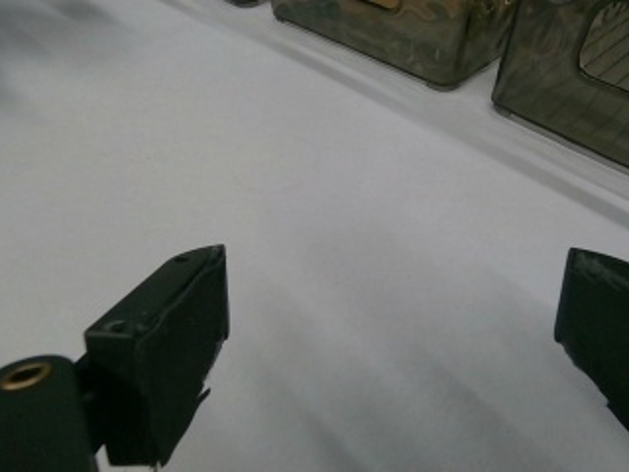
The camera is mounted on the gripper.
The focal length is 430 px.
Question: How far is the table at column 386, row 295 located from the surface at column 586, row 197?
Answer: Approx. 9.4 centimetres.

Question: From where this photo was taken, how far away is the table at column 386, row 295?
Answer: Approx. 14.1 centimetres.

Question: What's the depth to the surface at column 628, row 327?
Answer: Approx. 7.1 centimetres.

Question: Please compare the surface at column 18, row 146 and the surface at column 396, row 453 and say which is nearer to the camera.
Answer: The surface at column 396, row 453.

